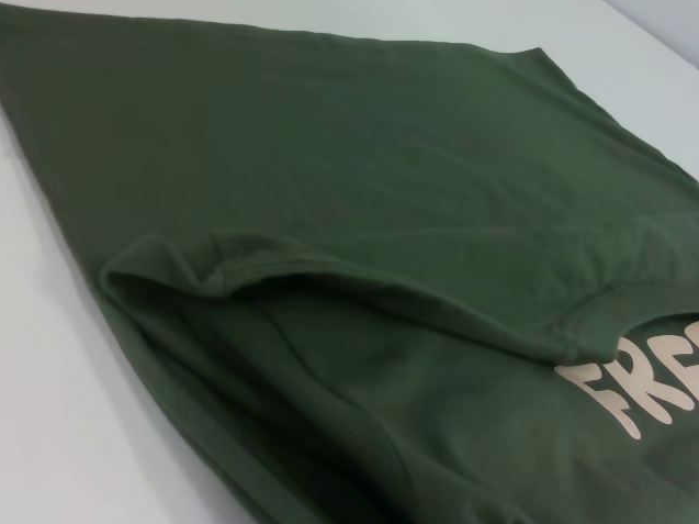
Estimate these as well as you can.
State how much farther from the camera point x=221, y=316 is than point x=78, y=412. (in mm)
That's about 50 millimeters.
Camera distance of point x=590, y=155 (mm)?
Roughly 513 millimeters from the viewpoint.
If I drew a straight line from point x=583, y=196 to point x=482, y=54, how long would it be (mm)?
I'd say 203 millimeters.
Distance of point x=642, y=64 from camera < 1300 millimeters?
Yes.
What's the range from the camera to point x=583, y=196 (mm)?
Depth: 453 millimeters.
